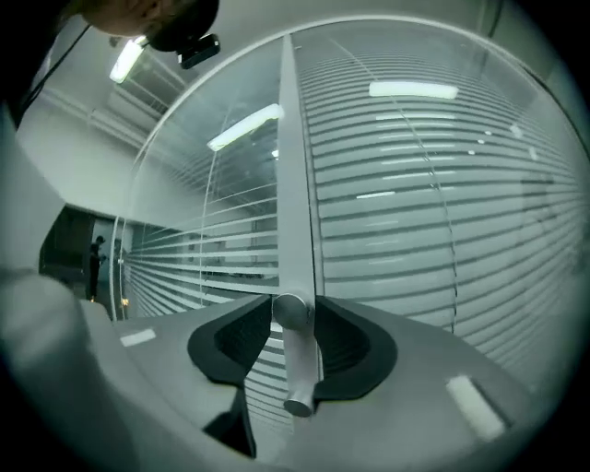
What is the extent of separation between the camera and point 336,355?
2.55 inches

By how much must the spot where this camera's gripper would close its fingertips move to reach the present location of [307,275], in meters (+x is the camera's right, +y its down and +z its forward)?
(0.018, -0.014, 0.019)

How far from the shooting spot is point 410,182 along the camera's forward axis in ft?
0.385

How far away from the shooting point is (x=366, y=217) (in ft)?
0.425

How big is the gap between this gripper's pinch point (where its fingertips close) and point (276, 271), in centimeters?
5.8

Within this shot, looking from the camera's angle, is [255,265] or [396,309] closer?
[396,309]

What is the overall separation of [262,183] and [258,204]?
0.032m

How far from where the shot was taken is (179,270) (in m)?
0.237

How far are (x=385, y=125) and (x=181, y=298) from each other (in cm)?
45.4

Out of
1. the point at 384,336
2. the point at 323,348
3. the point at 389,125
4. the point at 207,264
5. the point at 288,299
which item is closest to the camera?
the point at 384,336

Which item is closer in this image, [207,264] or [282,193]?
[282,193]

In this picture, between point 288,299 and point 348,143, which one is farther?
point 348,143

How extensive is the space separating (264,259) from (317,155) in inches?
5.74

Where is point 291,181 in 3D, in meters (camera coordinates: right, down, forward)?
(-0.004, -0.053, 0.137)

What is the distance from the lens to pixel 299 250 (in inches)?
4.84

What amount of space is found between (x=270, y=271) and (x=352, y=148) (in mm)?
178

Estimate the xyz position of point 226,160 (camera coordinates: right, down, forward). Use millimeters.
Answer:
(-134, -140, 235)

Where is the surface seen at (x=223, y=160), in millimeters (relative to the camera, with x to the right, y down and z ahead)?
(-142, -143, 239)

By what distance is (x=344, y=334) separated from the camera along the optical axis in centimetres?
6.2

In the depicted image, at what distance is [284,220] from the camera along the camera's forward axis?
132mm

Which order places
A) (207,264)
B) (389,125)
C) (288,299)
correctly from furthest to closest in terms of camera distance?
(207,264), (389,125), (288,299)

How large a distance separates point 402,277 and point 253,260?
170mm

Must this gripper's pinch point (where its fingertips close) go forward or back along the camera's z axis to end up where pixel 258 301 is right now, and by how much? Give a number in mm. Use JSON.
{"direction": "back", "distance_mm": 24}

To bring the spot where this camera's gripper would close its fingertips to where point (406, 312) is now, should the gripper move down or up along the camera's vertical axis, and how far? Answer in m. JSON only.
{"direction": "down", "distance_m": 0.023}

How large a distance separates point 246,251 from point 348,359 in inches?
6.46

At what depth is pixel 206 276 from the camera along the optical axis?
204mm

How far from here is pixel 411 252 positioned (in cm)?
10.9
